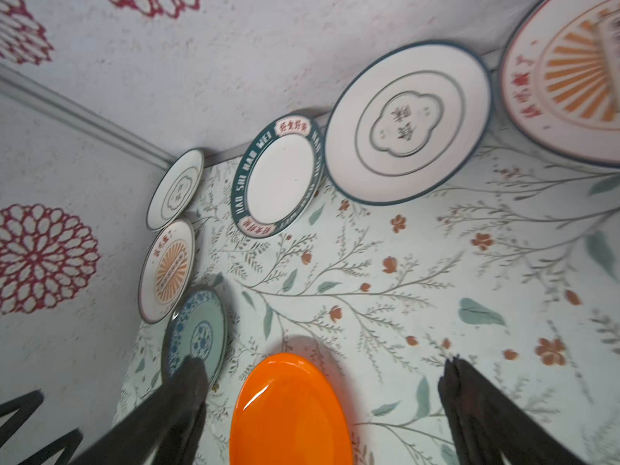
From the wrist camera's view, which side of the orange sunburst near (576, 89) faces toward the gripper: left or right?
Left

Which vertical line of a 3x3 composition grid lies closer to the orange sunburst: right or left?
Right

